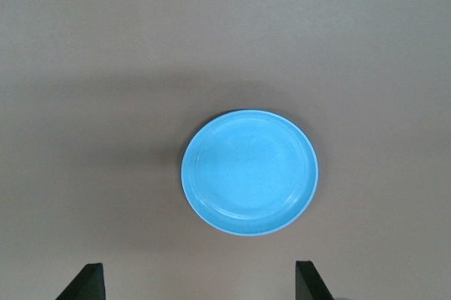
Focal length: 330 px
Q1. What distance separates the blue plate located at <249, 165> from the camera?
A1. 48.5 centimeters

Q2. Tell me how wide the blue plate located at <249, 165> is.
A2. 19.6 centimeters

